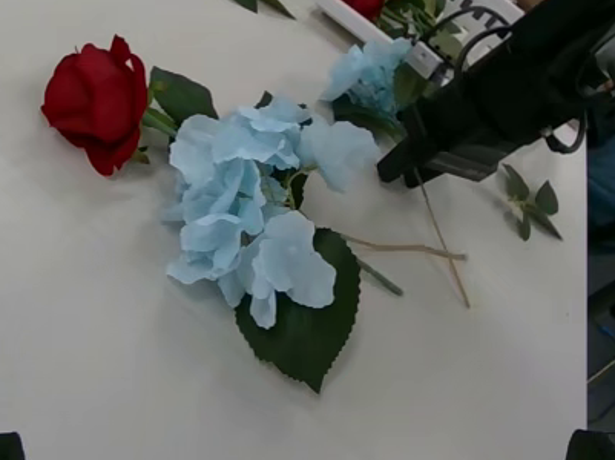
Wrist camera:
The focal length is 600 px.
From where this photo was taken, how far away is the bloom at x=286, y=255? Approximately 368 mm.
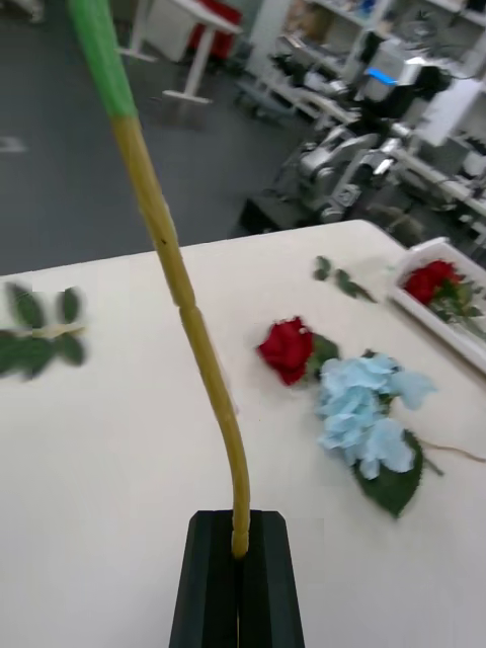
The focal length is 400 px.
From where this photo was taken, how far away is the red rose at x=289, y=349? Approximately 524 mm.
